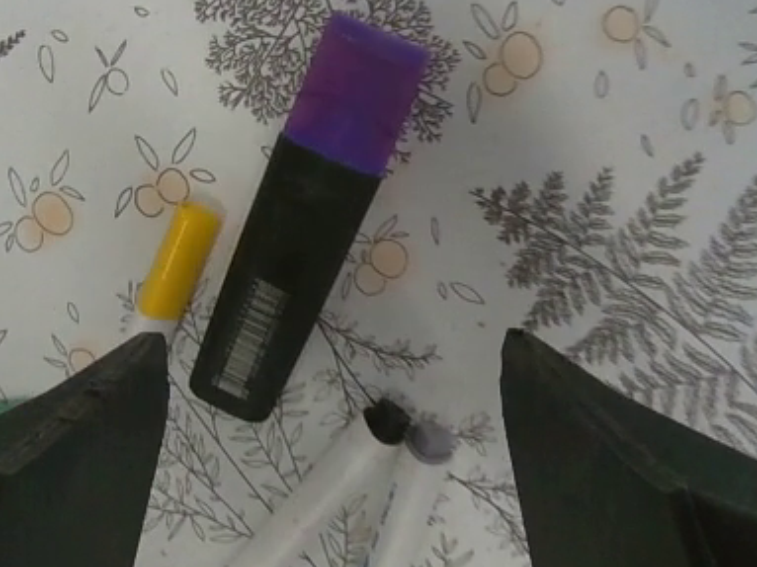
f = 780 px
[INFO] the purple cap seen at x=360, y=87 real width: 0.025 meters
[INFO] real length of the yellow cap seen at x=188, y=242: 0.033 meters
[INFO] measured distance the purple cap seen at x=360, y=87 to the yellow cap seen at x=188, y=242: 0.061 meters
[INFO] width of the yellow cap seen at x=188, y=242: 0.013 meters
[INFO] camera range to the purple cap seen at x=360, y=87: 0.180 meters
